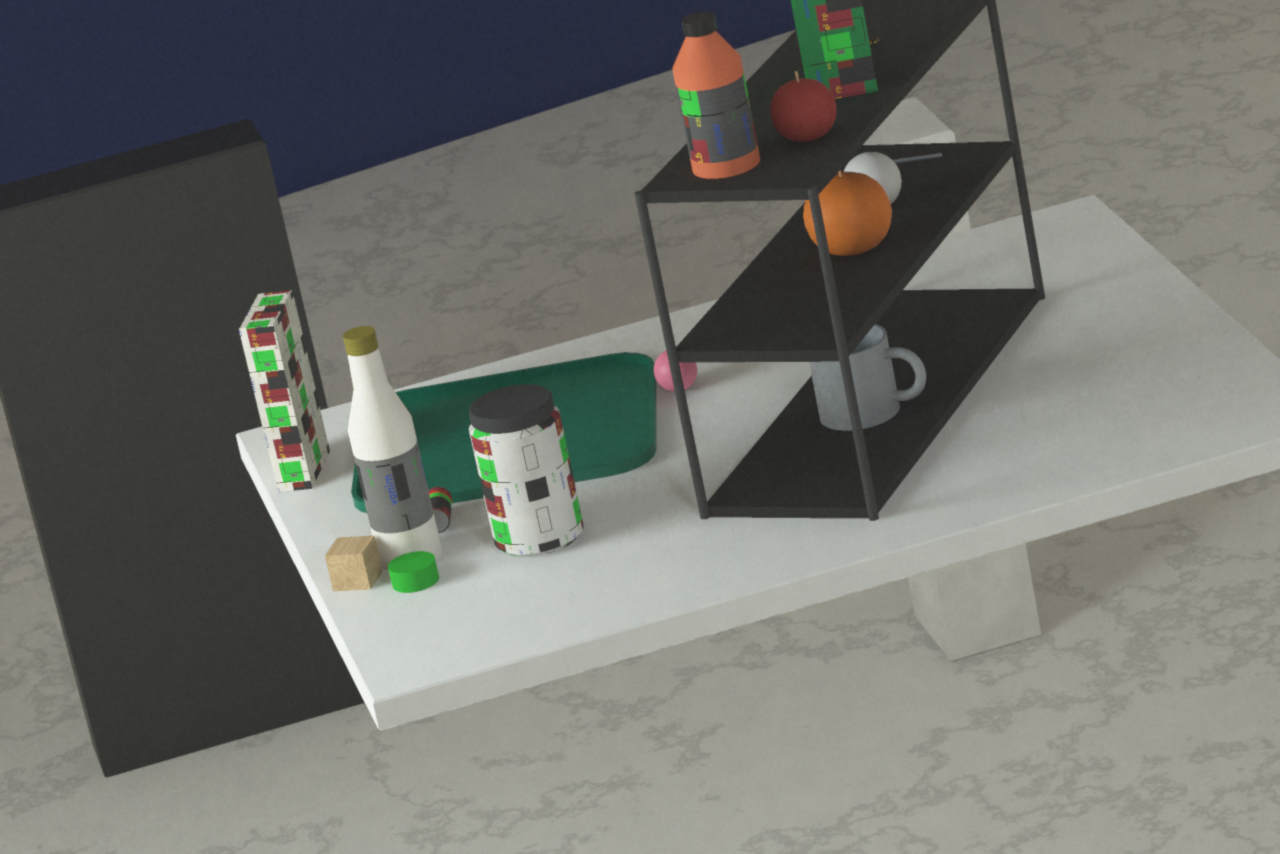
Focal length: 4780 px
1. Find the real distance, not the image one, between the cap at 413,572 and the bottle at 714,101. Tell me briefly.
Straight line: 52 centimetres.
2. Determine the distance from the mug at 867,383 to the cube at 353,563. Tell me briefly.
Close to 51 centimetres.
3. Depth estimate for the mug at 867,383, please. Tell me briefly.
449 centimetres, roughly.
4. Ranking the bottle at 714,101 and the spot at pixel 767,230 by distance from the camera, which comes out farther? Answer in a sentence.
The spot at pixel 767,230 is further away.
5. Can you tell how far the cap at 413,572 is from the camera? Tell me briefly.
Depth: 438 centimetres.
